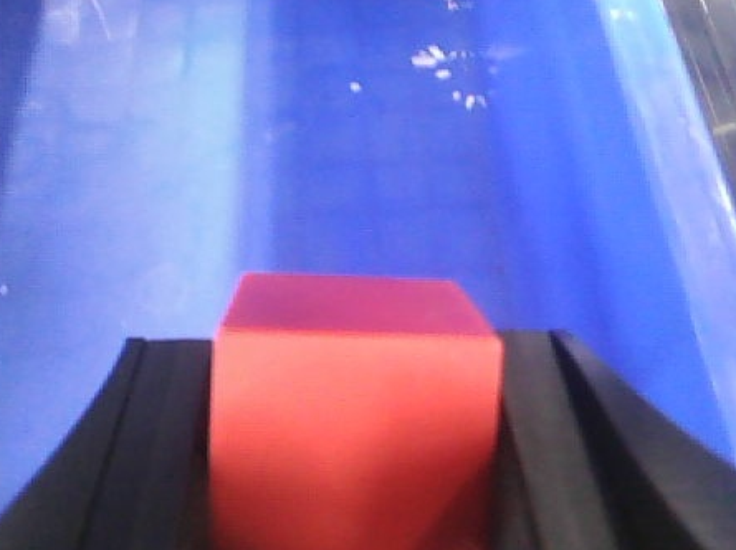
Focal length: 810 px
The red block lies roughly three centimetres from the fingertips.
